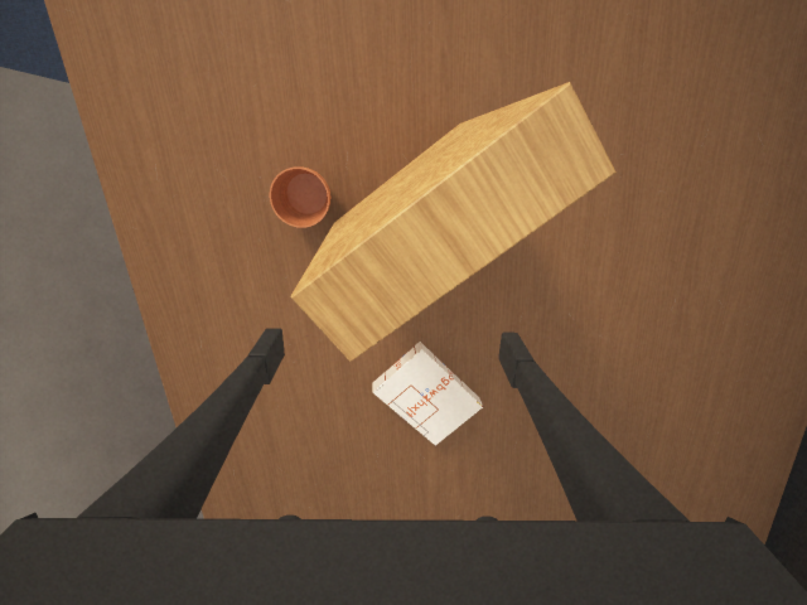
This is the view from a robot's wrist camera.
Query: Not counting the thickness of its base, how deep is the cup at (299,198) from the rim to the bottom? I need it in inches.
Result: 1.5 inches
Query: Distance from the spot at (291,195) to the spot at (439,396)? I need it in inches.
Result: 9.7 inches
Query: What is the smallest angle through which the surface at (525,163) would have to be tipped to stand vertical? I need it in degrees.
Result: 90°
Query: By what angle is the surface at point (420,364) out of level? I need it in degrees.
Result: 0°
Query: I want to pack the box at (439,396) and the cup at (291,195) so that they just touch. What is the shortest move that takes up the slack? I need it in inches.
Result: 6.2 inches
